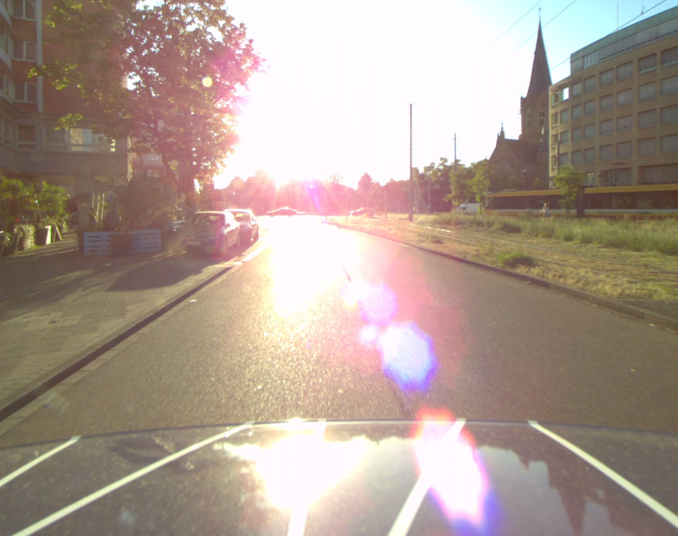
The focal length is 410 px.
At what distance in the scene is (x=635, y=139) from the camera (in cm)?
5387

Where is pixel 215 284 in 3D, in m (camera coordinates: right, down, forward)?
(-2.82, 0.34, 9.29)

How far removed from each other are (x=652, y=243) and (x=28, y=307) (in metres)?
16.3

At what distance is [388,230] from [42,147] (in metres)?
23.9

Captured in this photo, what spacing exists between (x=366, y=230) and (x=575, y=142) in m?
54.9

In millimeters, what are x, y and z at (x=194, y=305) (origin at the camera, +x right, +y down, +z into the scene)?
(-2605, 637, 7378)

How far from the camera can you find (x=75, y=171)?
89.6ft

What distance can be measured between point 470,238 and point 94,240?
1501 cm

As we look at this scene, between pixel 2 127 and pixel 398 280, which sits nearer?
pixel 398 280

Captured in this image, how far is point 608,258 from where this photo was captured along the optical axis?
475 inches

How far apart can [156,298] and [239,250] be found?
8686 millimetres

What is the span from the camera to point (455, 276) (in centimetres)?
953

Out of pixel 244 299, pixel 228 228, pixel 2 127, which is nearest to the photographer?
pixel 244 299

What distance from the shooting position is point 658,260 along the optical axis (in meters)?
11.3

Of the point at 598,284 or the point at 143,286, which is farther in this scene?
the point at 143,286

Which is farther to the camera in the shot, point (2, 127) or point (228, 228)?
point (2, 127)

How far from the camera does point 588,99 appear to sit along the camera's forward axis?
5980cm

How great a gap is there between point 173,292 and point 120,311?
58.6 inches

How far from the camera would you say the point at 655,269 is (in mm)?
10241

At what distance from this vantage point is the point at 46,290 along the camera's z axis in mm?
8501

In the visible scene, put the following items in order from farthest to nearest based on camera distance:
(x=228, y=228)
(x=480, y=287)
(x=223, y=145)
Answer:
(x=223, y=145), (x=228, y=228), (x=480, y=287)

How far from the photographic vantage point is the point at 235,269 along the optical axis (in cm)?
1155

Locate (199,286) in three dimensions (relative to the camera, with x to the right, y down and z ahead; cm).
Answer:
(-299, 35, 871)
